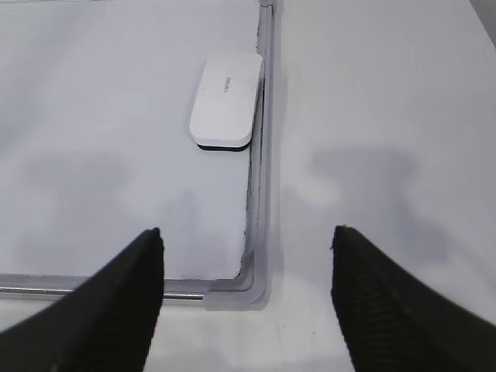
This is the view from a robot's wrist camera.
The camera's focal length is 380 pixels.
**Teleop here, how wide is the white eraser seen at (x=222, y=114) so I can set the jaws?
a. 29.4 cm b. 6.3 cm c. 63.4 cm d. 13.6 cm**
b

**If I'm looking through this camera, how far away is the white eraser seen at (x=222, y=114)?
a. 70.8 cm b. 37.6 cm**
b

